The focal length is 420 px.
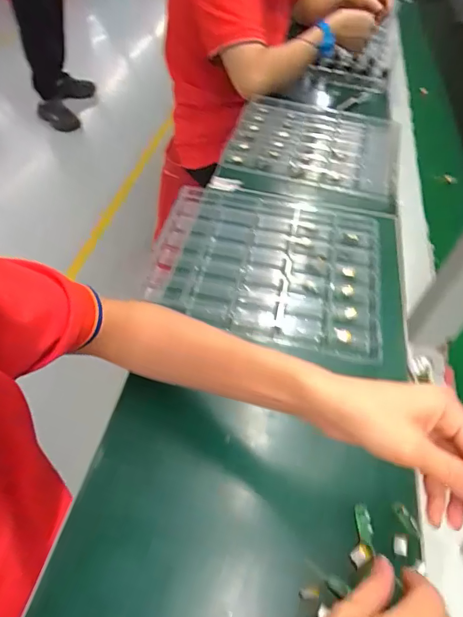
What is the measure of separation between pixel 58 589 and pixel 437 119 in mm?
1127

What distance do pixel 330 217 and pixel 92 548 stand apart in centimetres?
50.2

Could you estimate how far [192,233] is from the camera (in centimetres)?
59.1

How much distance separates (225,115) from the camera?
0.954m

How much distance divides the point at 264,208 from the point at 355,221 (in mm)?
137

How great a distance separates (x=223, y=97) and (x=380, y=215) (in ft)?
1.617

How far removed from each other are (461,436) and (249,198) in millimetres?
447

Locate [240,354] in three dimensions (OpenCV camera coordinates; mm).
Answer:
(7, 37, 327)

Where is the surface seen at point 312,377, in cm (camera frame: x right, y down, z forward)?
(5.8, 5.0, 29.9)

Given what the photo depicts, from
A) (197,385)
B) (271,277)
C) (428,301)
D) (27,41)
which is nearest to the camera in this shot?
(197,385)

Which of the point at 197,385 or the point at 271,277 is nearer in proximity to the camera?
the point at 197,385

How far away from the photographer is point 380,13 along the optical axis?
3.038ft

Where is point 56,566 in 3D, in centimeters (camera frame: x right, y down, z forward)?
(-14.8, 21.8, 35.1)

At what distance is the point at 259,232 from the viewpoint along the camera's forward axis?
595 millimetres

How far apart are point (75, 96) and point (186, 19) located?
1427mm

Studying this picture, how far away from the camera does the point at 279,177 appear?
0.692 m

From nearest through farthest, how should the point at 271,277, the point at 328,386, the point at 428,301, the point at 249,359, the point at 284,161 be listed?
the point at 328,386 → the point at 249,359 → the point at 428,301 → the point at 271,277 → the point at 284,161

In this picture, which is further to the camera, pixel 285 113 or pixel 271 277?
pixel 285 113

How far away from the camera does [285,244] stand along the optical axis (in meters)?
0.578

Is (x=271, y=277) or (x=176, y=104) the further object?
(x=176, y=104)

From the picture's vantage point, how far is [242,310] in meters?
0.508

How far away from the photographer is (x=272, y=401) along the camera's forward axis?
321 mm

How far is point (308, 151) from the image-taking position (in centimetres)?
71.0
